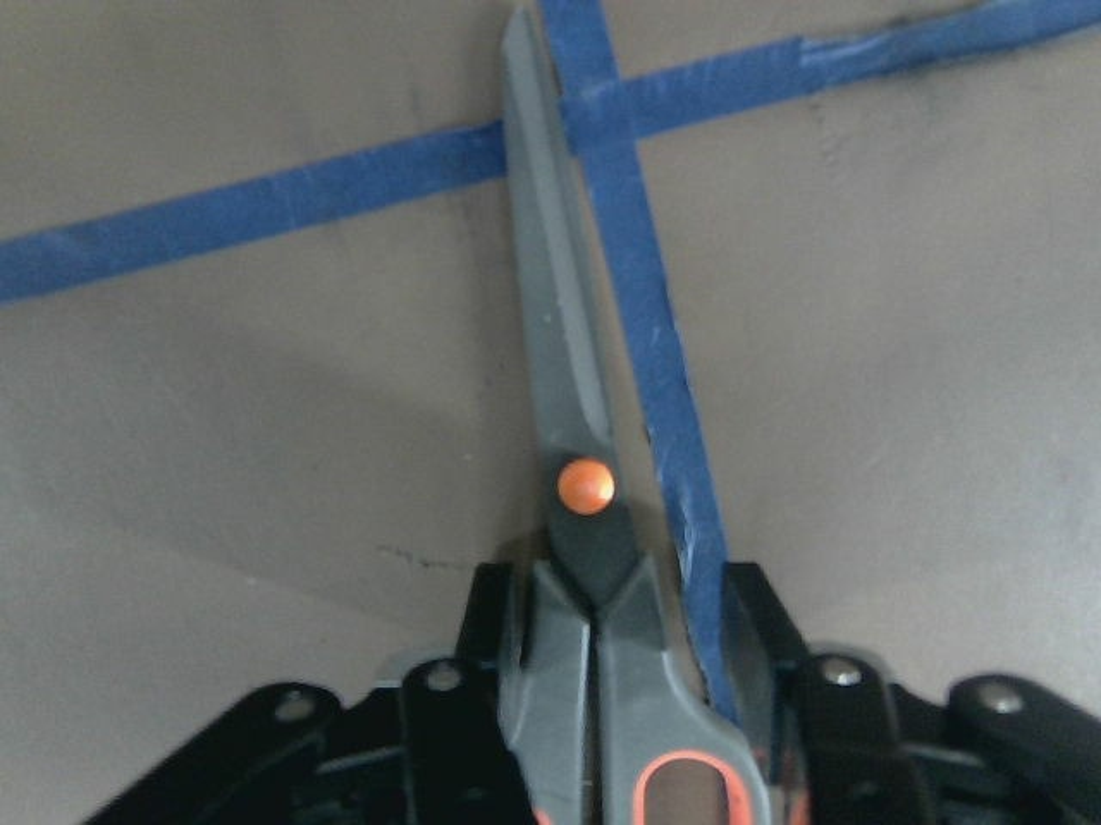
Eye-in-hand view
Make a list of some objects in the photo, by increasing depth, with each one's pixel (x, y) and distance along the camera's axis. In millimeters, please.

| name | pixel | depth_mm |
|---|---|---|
| blue tape | [577, 31] | 138 |
| blue tape | [36, 263] | 139 |
| gray scissors | [594, 700] | 158 |

